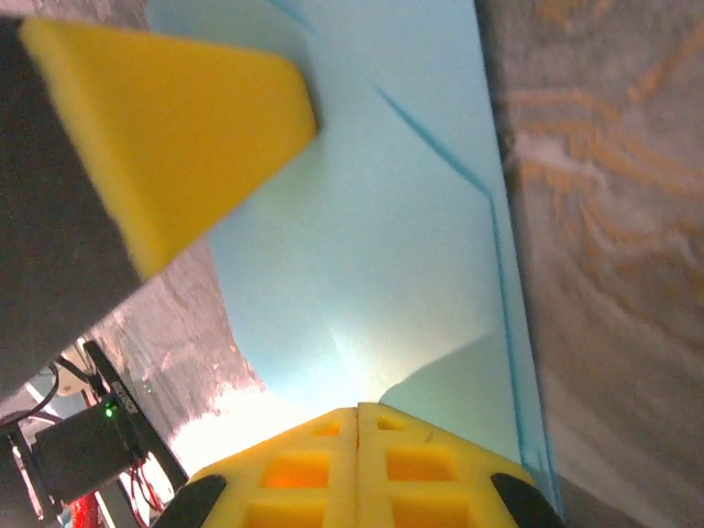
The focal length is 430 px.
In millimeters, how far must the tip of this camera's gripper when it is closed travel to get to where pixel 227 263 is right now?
64

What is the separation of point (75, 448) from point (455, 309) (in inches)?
14.58

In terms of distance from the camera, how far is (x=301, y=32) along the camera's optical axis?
75 millimetres

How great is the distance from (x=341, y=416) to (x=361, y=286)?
0.085ft

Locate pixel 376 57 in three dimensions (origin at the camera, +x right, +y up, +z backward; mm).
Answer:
(4, 32, -65)

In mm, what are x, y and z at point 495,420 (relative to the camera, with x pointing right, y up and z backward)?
(24, -26, -72)

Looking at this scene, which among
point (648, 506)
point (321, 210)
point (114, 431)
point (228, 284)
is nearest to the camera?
point (648, 506)

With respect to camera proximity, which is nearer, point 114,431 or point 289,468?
point 289,468

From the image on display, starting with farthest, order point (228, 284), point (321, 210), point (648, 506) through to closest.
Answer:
point (228, 284) > point (321, 210) > point (648, 506)

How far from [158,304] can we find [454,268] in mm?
172

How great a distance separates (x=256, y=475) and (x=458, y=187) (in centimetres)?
5.3

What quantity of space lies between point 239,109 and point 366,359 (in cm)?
5.5

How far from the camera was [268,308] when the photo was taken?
119 mm

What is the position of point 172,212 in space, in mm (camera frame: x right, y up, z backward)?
(-26, 7, -62)

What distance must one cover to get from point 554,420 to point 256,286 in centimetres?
8.2

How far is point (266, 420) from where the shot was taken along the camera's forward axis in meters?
0.149

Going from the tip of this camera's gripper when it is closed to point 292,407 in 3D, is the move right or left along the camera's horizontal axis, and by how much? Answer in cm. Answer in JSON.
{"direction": "left", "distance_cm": 2.0}

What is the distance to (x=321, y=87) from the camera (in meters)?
0.076

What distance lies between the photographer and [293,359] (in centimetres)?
11.8

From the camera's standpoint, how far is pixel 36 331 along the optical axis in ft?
0.209

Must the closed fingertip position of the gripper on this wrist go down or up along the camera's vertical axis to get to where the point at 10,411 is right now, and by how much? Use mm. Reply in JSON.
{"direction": "down", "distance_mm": 78}

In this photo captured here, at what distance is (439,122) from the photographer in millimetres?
61

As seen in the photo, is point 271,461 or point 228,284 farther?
point 228,284

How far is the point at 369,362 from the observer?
9.1 cm

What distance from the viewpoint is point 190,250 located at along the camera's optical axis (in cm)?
14.8

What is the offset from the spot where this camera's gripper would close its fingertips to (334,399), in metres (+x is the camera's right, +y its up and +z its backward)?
(-0.006, 0.001, -0.014)

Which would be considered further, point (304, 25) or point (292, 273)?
point (292, 273)
